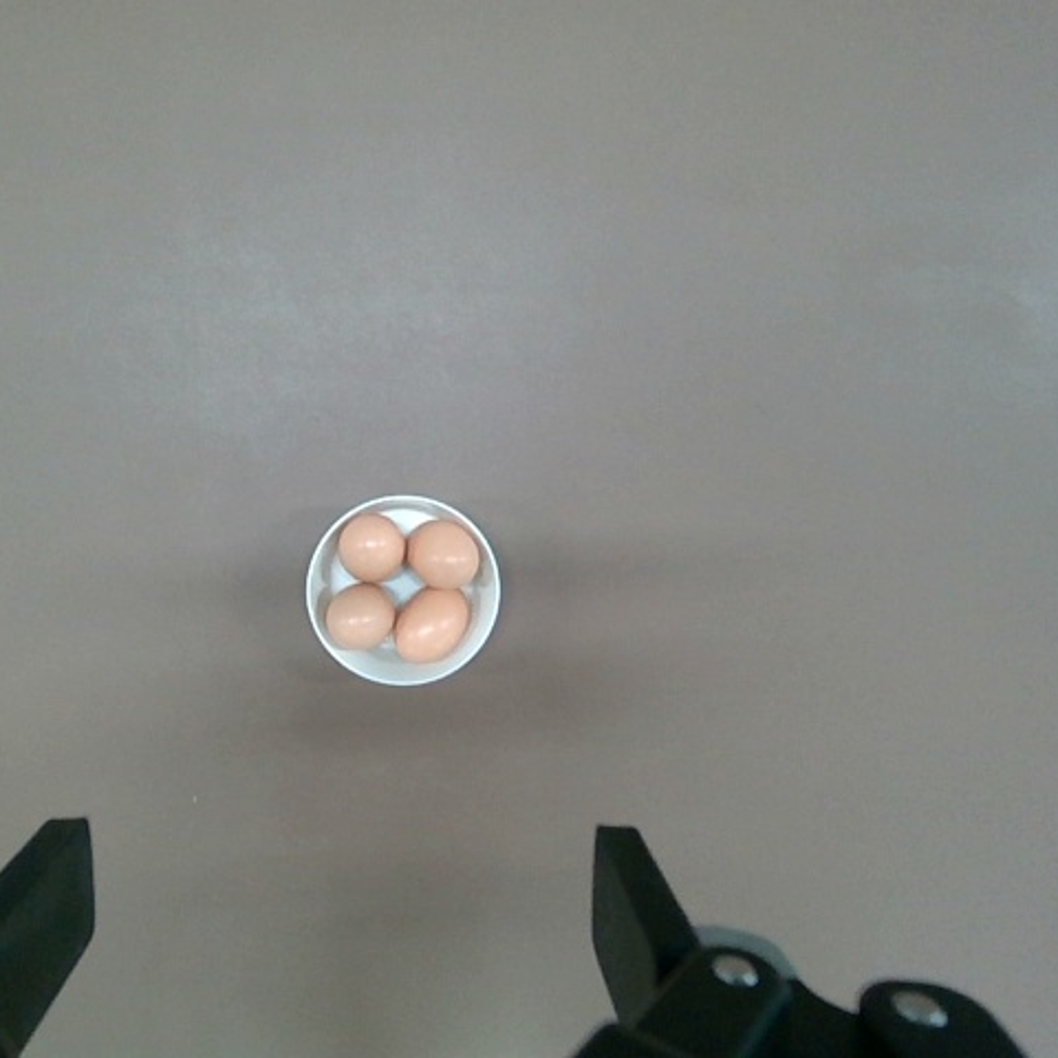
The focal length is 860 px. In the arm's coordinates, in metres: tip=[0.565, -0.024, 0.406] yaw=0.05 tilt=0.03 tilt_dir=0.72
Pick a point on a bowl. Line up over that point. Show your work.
Bowl: at (404, 589)
Going straight down, the gripper lands at: (371, 572)
Offset right in the picture ≈ 0.020 m
Offset up in the picture ≈ -0.014 m
Picture right, in the arm's axes = (cos(yaw), sin(yaw)) = (cos(0.05), sin(0.05)) = (0.999, 0.050)
Picture up, in the arm's axes = (-sin(yaw), cos(yaw)) = (-0.050, 0.999)
Move = offset right × picture right + offset up × picture up = 0.020 × (0.999, 0.050) + (-0.014) × (-0.050, 0.999) = (0.021, -0.013) m
New position = tip + move = (0.565, -0.024) + (0.021, -0.013) = (0.586, -0.037) m
Distance to move = √(0.021² + (-0.013)²) = 0.025 m
Lined up to begin with (within 0.02 m)? 0.025 ≥ 0.02, so no
